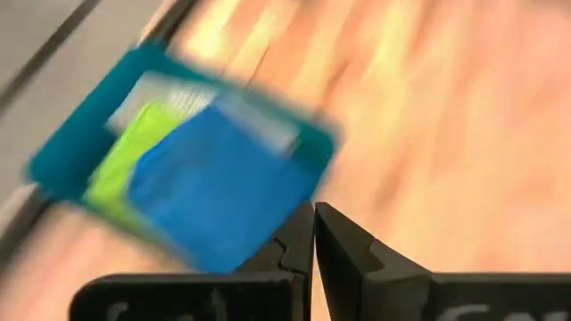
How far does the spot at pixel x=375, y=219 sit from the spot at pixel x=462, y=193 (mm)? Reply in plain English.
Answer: Best guess: 107 millimeters.
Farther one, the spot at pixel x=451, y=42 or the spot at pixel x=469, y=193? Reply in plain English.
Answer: I think the spot at pixel x=451, y=42.
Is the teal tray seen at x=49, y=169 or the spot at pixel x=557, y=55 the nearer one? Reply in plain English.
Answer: The teal tray seen at x=49, y=169 sits closer.
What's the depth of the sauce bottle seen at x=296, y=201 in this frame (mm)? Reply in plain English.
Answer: I don't see the sauce bottle anywhere in the frame.
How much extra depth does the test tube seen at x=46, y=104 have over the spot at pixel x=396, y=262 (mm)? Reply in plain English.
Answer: This image doesn't seem to have a test tube in it.
